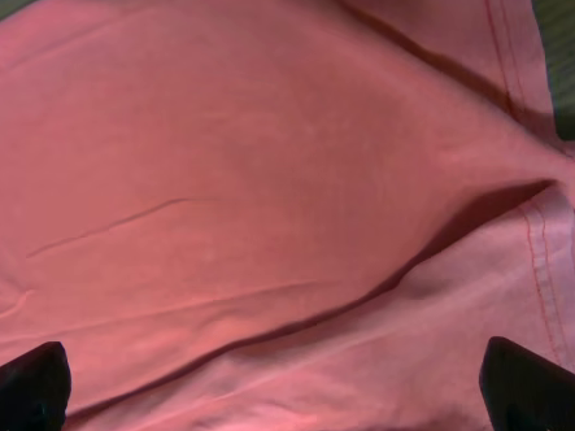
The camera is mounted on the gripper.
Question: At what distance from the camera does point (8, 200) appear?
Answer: about 259 millimeters

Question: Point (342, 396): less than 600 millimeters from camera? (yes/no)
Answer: yes

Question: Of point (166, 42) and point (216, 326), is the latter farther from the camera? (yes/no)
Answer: yes

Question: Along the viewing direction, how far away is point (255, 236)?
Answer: about 240 millimeters

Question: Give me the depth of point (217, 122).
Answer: about 227 millimeters

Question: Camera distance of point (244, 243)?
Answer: about 242 millimeters

